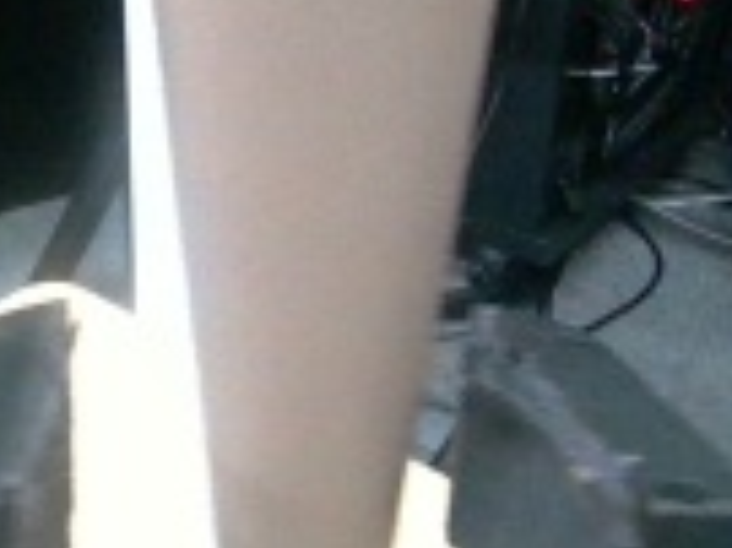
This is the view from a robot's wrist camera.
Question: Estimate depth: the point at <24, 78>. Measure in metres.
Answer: 1.660 metres

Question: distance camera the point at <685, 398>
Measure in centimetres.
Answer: 157.6 centimetres

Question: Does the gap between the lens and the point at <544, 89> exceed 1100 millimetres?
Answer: Yes

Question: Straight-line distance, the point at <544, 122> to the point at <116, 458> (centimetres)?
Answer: 122.6 centimetres

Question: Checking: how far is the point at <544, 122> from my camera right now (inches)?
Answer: 66.5 inches

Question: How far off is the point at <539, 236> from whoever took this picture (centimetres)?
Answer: 178.1 centimetres

